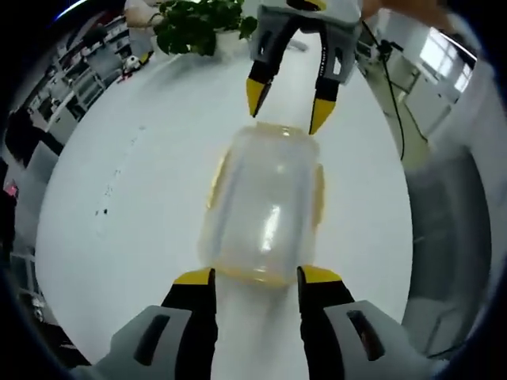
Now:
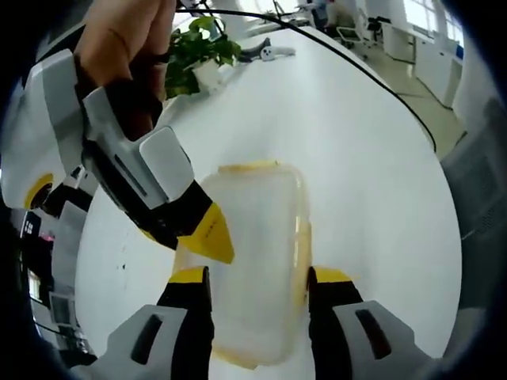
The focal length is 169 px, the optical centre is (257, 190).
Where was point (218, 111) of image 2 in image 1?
[229, 78]
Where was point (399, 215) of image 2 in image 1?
[370, 197]
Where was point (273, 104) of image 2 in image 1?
[284, 89]
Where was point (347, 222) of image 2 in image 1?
[333, 191]
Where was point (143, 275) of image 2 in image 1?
[132, 219]
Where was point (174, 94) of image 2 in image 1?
[186, 51]
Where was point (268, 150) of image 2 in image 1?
[277, 123]
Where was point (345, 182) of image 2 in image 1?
[335, 163]
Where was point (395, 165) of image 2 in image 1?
[372, 163]
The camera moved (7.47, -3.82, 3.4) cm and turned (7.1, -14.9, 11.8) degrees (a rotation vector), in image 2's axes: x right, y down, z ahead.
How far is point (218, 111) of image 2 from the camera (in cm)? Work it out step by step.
Same point in image 1: (229, 78)
Lens distortion: too large to triangulate
Depth by eye ≈ 38.9 cm
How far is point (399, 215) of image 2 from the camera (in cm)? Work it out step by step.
Same point in image 1: (370, 197)
Lens distortion: too large to triangulate
Depth by eye ≈ 14.7 cm
